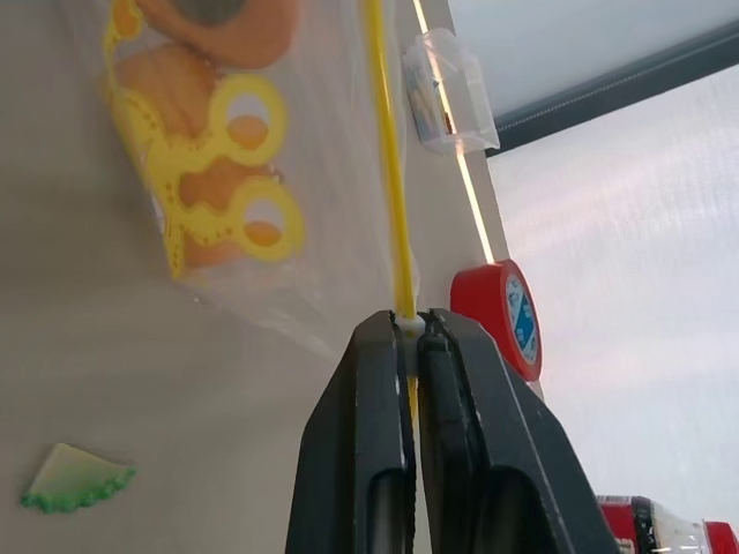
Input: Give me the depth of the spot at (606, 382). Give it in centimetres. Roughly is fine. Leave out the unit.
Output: 72
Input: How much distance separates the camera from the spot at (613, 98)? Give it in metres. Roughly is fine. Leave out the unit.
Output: 0.71
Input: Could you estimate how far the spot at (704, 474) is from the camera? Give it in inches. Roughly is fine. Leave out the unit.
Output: 25
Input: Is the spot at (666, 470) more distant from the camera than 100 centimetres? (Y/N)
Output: N.
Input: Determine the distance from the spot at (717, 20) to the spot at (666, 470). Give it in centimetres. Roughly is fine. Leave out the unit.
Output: 65
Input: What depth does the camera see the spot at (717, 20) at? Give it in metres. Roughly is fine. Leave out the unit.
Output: 0.64
